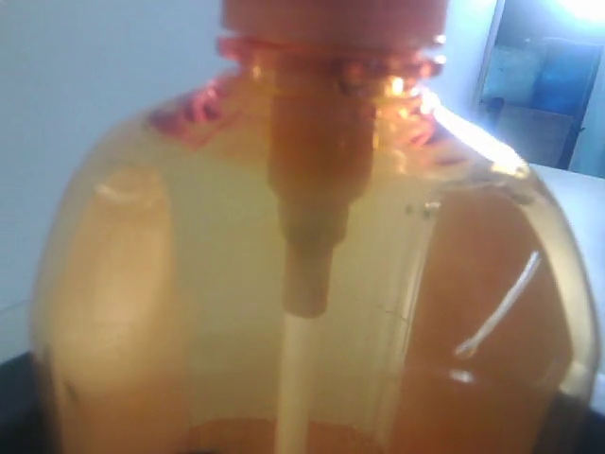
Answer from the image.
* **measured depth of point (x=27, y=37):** 15.7 in.
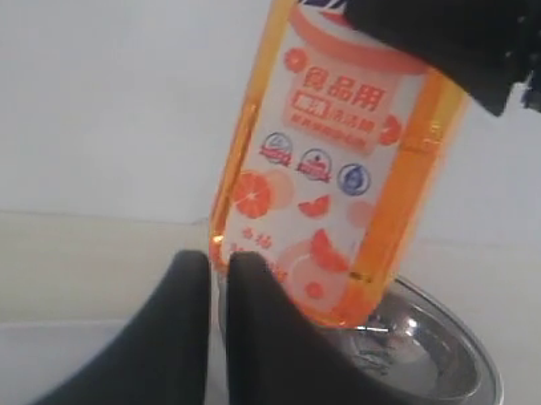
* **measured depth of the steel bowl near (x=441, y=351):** 21.3 in.
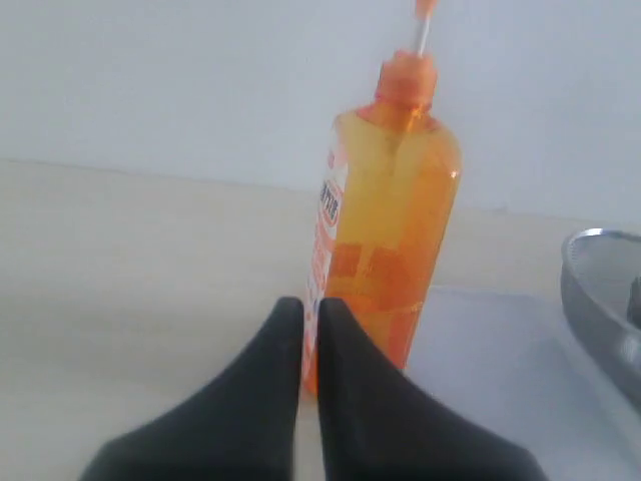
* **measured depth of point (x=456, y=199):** 28.5 in.
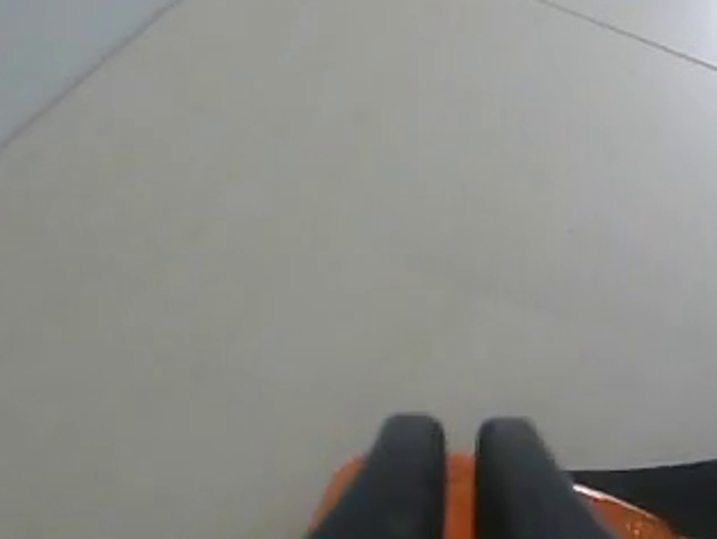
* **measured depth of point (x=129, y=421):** 19.6 in.
